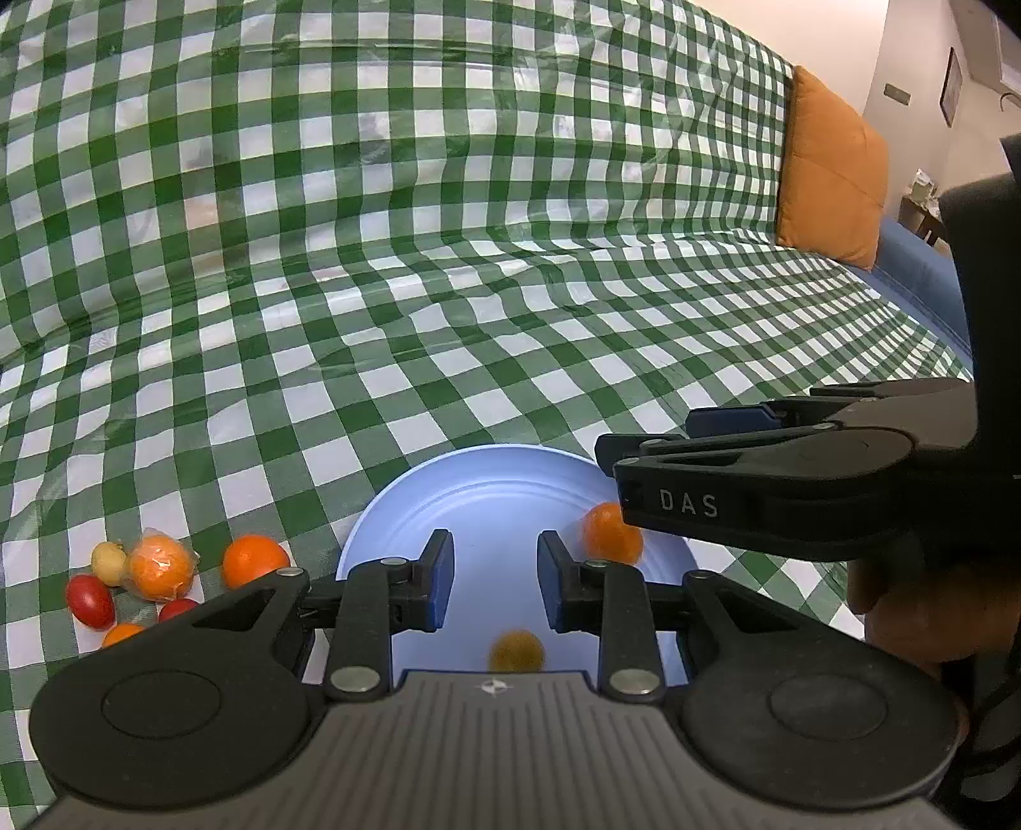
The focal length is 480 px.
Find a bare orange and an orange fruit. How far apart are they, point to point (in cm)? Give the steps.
Bare orange: at (254, 559), depth ≈ 21.6 cm
Orange fruit: at (610, 534), depth ≈ 25.8 cm
Difference across the image ≈ 18.9 cm
Depth difference = 25.8 - 21.6 = 4.2 cm
Total distance = √(difference across the image² + depth difference²) = √(18.9² + 4.2²) = 19.4 cm
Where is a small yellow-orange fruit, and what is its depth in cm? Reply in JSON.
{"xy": [515, 650], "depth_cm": 22.2}
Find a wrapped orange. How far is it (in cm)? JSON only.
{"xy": [160, 565], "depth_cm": 19.7}
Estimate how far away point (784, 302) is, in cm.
61.1
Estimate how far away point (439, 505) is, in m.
0.27
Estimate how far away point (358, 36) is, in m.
0.34
